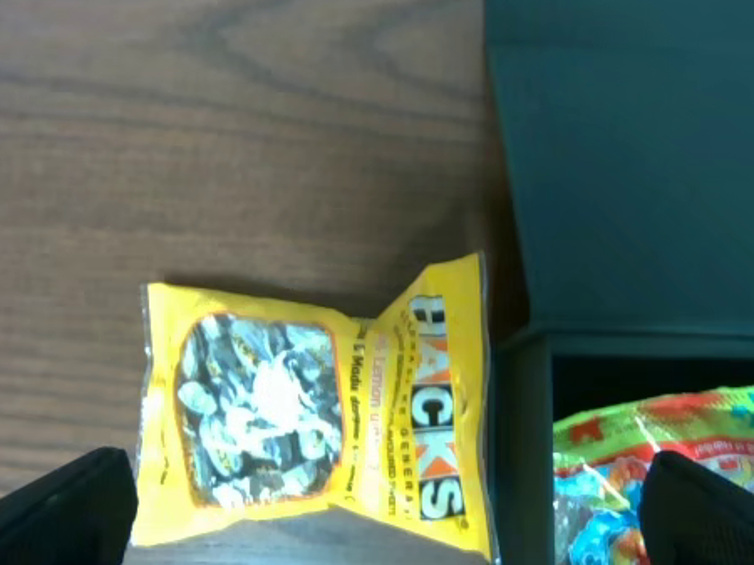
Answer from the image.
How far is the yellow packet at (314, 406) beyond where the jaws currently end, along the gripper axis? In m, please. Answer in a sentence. Along the tool axis, the yellow packet at (314, 406) sits beyond the tool tip by 0.107 m.
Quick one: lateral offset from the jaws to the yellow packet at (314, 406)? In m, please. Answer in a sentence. The horizontal offset in the image from the tool tip to the yellow packet at (314, 406) is 0.028 m to the left.
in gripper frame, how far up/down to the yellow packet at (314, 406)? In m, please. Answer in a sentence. The gripper's vertical error to the yellow packet at (314, 406), expressed in its own frame, is 0.069 m down.
